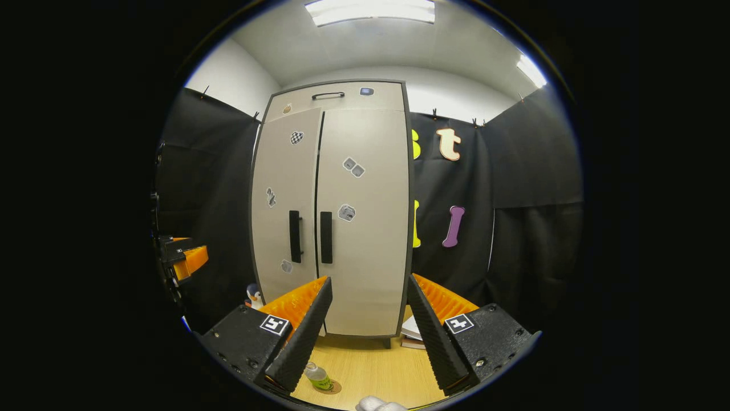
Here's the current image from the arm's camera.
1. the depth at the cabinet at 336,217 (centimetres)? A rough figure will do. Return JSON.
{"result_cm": 45}
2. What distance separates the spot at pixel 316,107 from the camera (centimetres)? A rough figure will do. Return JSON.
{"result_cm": 44}
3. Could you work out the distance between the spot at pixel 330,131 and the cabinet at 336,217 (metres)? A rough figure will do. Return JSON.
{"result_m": 0.28}
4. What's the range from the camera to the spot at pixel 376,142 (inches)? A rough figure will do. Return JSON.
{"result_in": 17}
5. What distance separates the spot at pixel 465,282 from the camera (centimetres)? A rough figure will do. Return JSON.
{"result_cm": 102}
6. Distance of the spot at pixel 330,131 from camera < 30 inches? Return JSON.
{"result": true}
